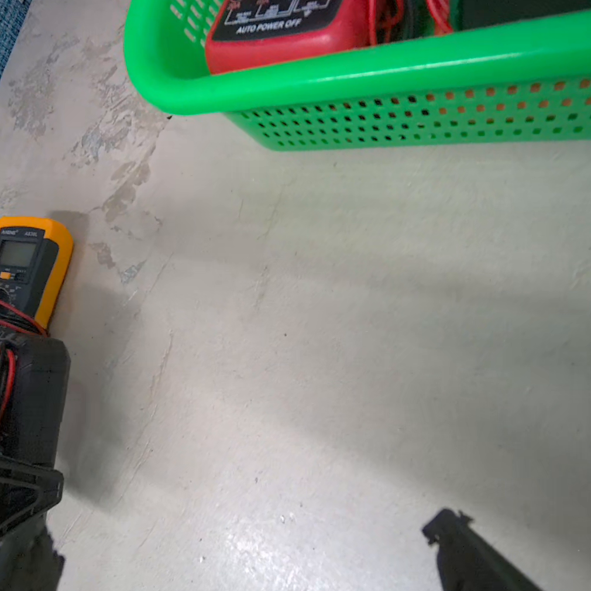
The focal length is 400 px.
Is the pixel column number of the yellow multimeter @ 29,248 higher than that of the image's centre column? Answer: No
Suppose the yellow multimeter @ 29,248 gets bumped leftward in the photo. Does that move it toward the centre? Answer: No
